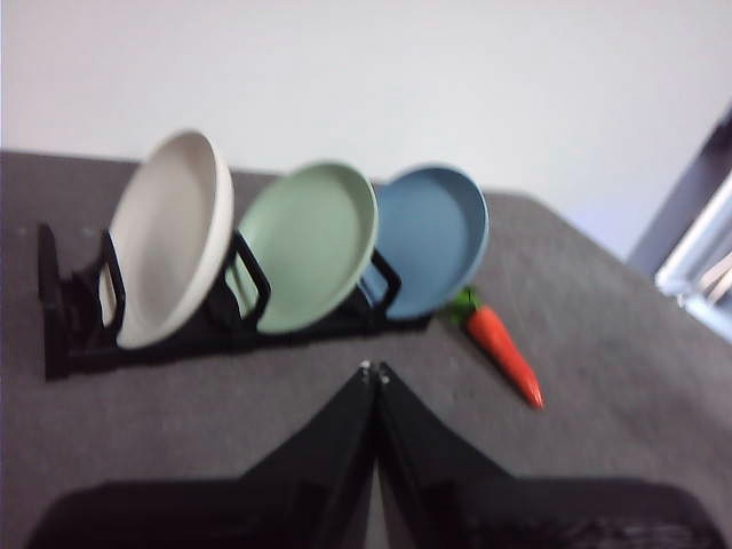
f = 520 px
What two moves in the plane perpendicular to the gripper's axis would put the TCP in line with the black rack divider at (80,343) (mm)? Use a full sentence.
Aligning the claw with the black rack divider at (80,343) in the gripper's own frame takes 247 mm to the left and 136 mm down.
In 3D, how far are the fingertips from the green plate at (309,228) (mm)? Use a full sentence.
The green plate at (309,228) lies roughly 448 mm from the fingertips.
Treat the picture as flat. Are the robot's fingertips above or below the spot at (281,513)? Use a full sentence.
In the picture, the robot's fingertips are above the spot at (281,513).
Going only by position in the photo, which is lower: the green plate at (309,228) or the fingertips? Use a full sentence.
In the photo, the fingertips appear lower than the green plate at (309,228).
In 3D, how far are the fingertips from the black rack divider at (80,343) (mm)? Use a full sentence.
The black rack divider at (80,343) lies roughly 395 mm from the fingertips.
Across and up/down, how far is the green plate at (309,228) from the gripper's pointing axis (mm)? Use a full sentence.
The in-plane displacement from the gripper axis to the green plate at (309,228) amounts to 71 mm to the left and 79 mm down.
